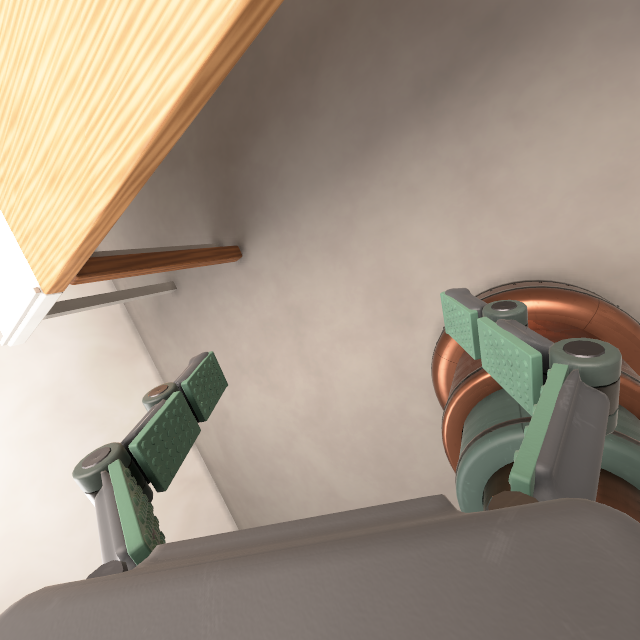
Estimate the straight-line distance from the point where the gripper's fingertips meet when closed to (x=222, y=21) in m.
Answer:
0.458

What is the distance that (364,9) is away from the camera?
0.916m

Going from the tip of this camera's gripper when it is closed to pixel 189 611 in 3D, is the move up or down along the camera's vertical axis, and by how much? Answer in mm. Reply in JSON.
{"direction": "down", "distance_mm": 23}

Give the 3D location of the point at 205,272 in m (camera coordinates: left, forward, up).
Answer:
(0.582, 1.542, 0.241)

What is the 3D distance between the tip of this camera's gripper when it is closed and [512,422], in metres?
0.437

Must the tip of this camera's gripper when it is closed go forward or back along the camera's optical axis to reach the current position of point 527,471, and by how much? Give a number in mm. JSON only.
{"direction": "back", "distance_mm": 109}

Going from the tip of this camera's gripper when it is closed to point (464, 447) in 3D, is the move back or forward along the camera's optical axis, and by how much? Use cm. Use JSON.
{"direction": "forward", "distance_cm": 36.1}

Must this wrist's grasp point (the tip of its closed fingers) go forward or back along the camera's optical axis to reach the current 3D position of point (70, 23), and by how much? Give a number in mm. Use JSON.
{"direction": "forward", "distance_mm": 340}

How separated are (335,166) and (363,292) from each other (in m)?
0.462

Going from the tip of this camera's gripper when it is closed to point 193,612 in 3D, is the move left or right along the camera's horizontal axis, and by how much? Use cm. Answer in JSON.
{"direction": "left", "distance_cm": 2.0}

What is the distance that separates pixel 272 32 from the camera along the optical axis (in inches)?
41.91

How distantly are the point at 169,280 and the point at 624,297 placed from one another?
1.881m

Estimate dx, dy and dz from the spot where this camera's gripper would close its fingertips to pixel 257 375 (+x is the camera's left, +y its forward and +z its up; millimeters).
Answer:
(325, 1389, -271)

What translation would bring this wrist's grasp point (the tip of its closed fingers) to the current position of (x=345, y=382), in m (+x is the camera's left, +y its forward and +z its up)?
(-0.106, 1.139, -0.256)

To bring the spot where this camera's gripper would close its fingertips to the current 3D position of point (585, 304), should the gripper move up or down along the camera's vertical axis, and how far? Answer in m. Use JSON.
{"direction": "up", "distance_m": 0.050}

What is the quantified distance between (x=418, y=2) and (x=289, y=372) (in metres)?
1.354

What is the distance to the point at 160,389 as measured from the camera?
0.143 metres

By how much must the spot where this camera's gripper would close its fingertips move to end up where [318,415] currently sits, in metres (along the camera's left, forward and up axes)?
(0.011, 1.263, -0.437)

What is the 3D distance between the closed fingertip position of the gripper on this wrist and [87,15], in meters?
0.702

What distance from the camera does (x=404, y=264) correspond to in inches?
41.66
